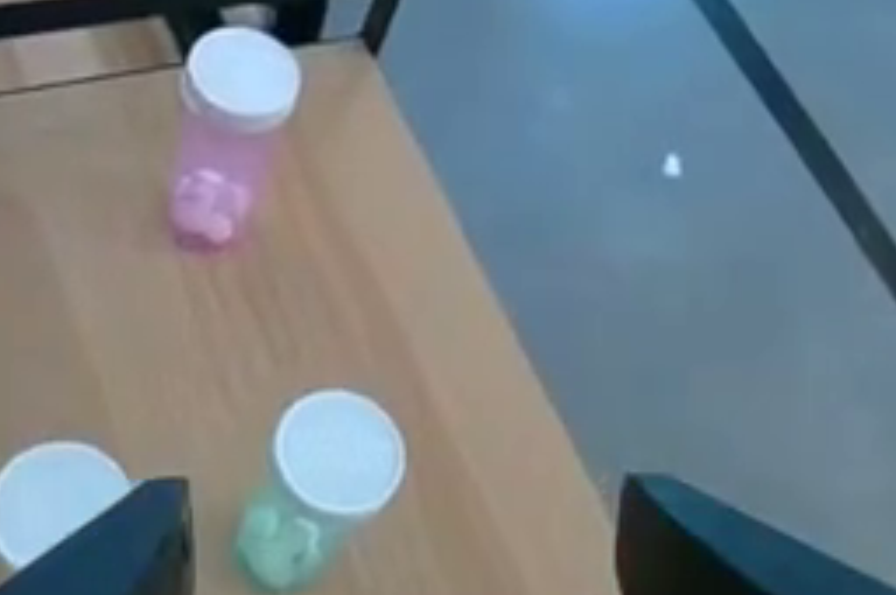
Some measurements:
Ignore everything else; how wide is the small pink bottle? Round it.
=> Approx. 2 cm
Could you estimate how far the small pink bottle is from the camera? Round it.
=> Approx. 26 cm
